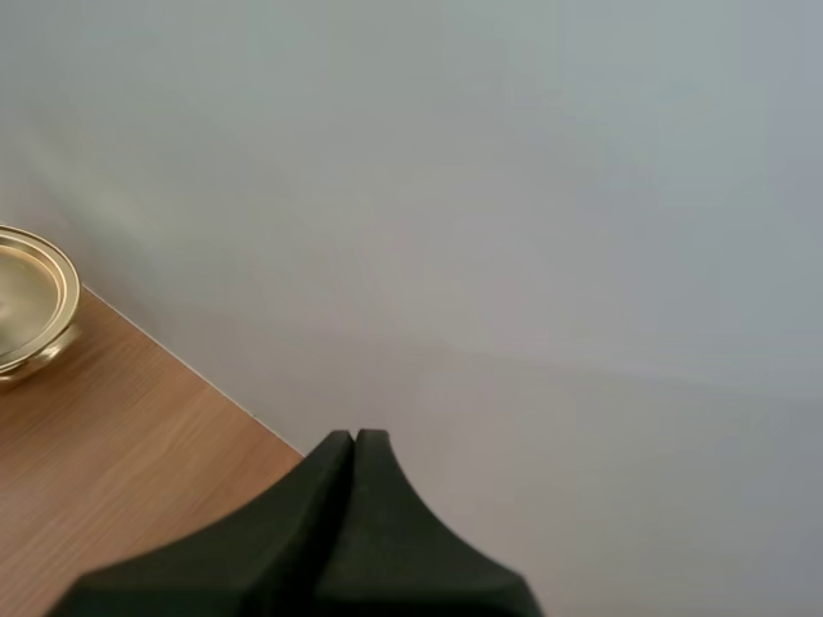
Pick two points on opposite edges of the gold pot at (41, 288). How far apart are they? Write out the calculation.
Actual span ≈ 13.2 cm
Edges: (40, 238), (40, 368)
Span in the image = 368 - 238 = 130 px
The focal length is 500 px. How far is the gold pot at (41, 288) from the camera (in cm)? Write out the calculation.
Distance from the camera = focal length · actual span / span in the image = 500 · 13.2 / 130 = 50.8 cm
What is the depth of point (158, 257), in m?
0.46
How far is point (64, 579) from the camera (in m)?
0.41
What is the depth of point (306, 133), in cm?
30.8
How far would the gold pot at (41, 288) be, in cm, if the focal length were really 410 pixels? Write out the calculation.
Distance from the camera = focal length · actual span / span in the image = 410 · 13.2 / 130 = 41.6 cm
